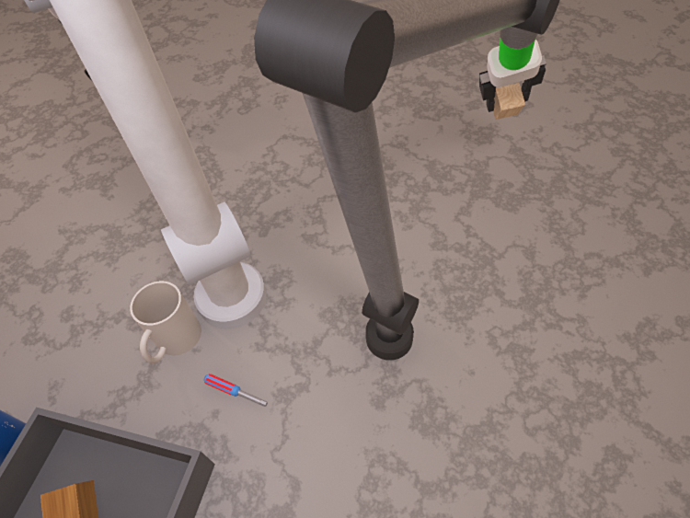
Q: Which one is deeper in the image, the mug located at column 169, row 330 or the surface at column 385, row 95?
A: The surface at column 385, row 95.
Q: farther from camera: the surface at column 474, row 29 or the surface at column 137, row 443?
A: The surface at column 137, row 443.
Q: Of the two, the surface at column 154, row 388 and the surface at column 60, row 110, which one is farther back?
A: The surface at column 60, row 110.
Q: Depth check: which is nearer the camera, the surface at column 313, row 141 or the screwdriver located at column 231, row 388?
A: The screwdriver located at column 231, row 388.
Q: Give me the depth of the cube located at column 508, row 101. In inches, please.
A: 32.6 inches.
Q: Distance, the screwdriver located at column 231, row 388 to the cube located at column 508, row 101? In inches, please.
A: 25.3 inches.
